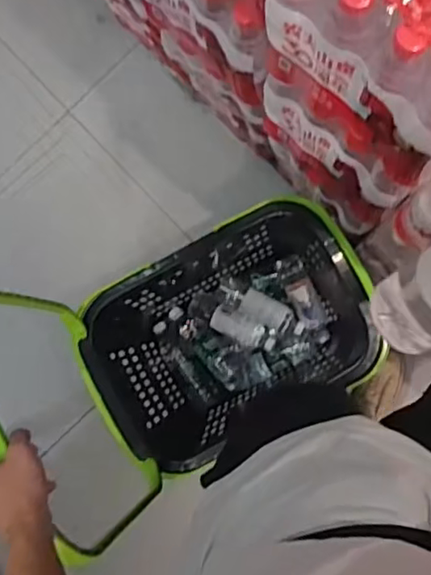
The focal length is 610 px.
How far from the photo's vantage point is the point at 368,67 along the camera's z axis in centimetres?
58.7

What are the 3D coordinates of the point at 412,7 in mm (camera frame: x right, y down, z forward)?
(177, -250, 532)

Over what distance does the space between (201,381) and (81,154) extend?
2.450 ft

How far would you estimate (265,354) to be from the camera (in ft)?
4.700

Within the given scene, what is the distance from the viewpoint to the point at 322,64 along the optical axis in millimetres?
628

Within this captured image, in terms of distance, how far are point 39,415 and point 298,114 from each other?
1.341 meters

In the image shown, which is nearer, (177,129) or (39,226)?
(177,129)

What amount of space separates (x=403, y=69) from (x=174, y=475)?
2.737ft

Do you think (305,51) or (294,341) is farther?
(294,341)

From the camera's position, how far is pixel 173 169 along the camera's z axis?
168.9 cm

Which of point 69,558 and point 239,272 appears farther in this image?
point 239,272

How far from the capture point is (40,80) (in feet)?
5.549

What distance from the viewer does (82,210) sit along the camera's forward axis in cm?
183.4

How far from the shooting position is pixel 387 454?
0.547 m

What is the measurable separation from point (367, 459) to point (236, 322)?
0.886m

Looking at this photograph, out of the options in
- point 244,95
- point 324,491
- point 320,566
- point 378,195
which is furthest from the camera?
point 244,95

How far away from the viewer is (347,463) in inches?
21.77

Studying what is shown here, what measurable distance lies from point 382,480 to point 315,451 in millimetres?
100

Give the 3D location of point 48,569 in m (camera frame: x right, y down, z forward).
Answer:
(-0.149, 0.255, 0.570)

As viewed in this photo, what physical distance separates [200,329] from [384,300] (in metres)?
1.036

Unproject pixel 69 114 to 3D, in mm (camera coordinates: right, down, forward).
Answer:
(-388, -468, 1692)

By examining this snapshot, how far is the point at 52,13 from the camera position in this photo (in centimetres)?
166.4

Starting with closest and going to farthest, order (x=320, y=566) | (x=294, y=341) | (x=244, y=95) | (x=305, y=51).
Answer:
(x=320, y=566) < (x=305, y=51) < (x=244, y=95) < (x=294, y=341)
